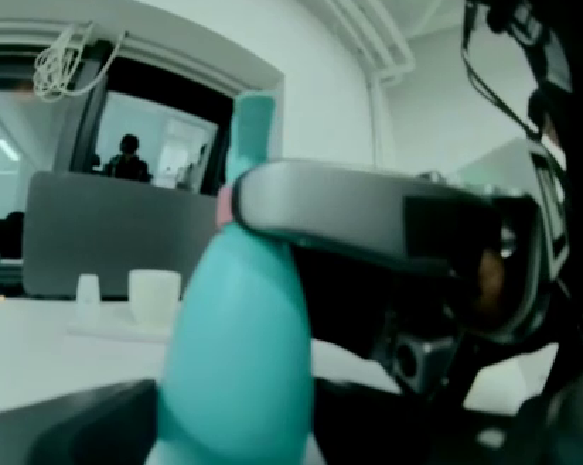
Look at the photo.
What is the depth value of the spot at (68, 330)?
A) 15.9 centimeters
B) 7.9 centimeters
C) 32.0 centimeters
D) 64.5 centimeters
A
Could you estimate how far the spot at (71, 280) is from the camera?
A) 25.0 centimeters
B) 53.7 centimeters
A
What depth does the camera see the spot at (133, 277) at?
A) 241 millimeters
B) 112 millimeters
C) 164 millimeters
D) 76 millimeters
A
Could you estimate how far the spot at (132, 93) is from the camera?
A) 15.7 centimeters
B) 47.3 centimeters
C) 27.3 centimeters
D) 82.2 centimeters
D
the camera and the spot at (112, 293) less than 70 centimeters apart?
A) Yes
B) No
A
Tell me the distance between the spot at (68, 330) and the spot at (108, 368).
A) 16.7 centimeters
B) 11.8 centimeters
B
